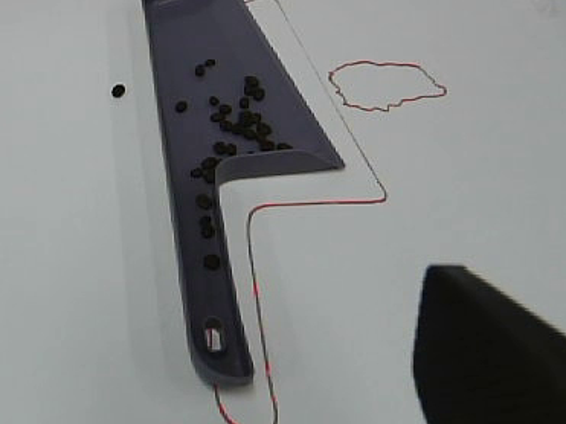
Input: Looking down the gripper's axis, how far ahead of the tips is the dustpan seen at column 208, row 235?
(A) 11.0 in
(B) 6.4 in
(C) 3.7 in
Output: A
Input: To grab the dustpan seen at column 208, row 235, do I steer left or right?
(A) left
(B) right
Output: B
